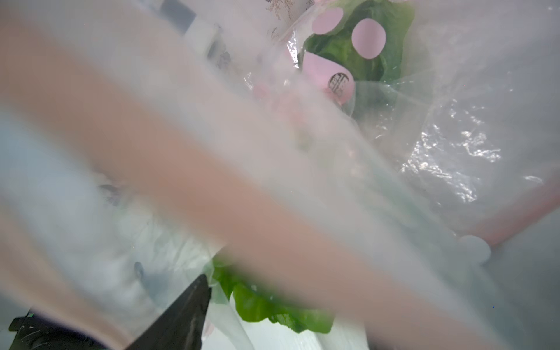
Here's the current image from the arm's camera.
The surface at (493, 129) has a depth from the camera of 13 centimeters.
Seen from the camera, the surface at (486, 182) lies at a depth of 13 centimeters.
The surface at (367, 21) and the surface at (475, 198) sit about 14 centimeters from each other.
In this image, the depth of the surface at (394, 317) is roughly 7 centimeters.
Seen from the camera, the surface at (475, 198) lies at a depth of 13 centimeters.
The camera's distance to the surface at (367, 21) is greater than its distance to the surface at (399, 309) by 2 centimeters.
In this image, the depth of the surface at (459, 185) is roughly 14 centimeters.
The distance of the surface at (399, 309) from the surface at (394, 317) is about 8 centimeters.
